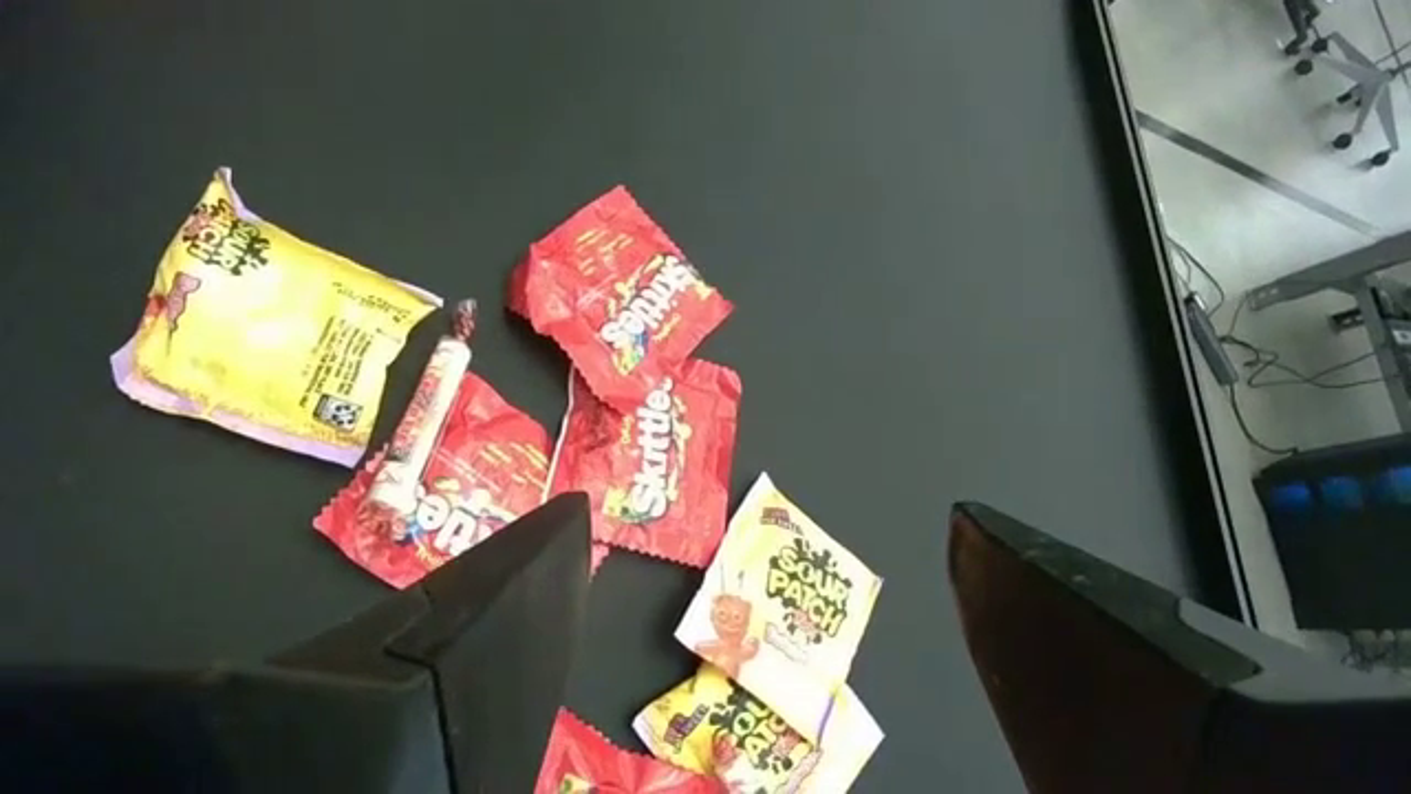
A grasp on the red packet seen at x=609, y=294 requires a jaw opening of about seven centimetres.
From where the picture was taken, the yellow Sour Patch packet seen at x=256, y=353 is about twenty-one centimetres away.
